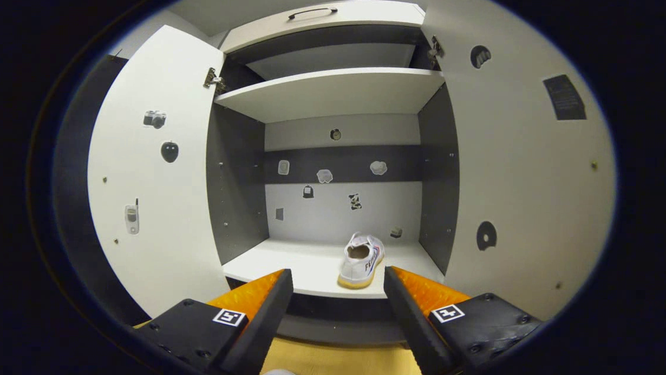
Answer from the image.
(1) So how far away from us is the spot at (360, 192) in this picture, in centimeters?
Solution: 56.2
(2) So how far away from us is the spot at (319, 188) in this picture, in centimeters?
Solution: 58.3
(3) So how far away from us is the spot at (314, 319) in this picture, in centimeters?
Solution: 39.8
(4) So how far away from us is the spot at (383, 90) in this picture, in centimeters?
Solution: 34.7
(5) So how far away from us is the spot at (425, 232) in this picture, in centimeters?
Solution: 46.6
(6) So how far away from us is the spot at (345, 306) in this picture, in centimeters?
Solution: 46.0
